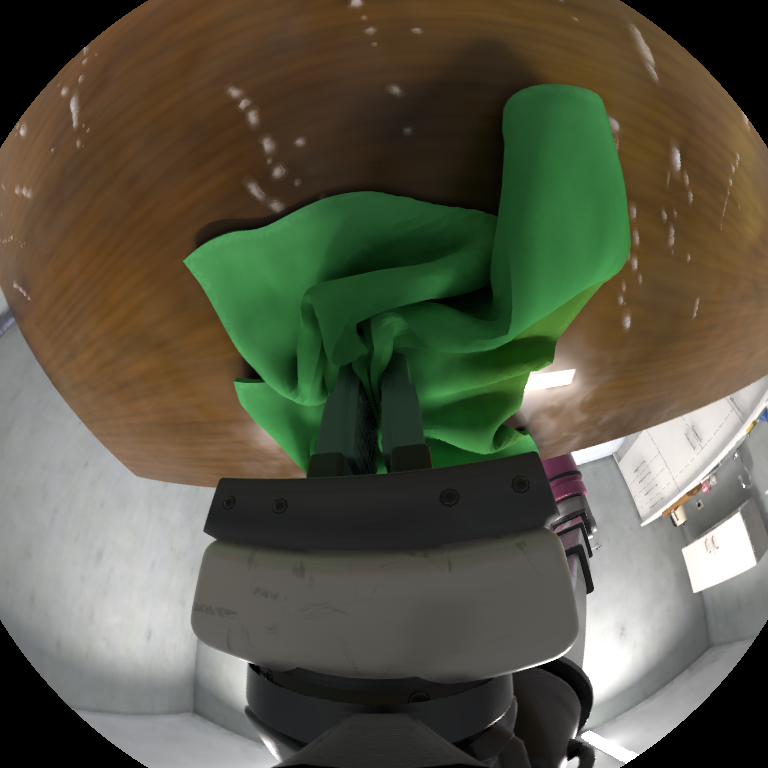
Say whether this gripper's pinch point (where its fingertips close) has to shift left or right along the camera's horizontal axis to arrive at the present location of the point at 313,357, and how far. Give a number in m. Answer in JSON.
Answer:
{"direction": "left", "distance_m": 0.024}

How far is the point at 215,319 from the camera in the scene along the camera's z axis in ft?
0.366

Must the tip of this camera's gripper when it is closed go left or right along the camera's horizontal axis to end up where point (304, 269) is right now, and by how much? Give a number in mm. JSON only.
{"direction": "left", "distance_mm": 28}

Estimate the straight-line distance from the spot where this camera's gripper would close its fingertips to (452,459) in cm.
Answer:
7.9

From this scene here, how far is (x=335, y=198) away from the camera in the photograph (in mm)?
77

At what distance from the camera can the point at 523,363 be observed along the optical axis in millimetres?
117

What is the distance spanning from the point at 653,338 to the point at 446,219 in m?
0.166

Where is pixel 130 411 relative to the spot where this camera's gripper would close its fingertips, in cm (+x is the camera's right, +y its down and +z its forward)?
(-21.3, 2.2, 2.7)

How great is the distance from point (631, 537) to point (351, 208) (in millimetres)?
3118

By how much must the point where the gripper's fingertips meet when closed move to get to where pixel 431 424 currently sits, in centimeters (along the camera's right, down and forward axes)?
(2.8, 2.1, 1.5)

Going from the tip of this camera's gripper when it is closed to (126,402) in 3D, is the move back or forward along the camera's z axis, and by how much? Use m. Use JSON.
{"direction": "forward", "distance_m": 0.020}

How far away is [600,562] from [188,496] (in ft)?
12.843

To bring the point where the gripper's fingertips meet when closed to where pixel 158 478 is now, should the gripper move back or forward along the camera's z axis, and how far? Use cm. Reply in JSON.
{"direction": "forward", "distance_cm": 11.0}

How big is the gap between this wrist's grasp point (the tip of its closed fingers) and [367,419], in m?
0.025

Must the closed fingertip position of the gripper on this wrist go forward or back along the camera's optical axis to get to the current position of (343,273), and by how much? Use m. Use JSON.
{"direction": "back", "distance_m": 0.039}

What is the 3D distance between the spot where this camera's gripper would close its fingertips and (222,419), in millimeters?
113

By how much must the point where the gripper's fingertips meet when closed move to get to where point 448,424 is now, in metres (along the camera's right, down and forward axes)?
(0.037, 0.021, 0.013)

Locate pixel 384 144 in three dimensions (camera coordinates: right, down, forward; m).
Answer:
(0.000, -0.082, 0.067)

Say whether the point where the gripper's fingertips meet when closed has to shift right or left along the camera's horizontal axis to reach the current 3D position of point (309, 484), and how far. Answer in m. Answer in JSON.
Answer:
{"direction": "left", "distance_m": 0.018}

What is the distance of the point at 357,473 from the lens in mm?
87
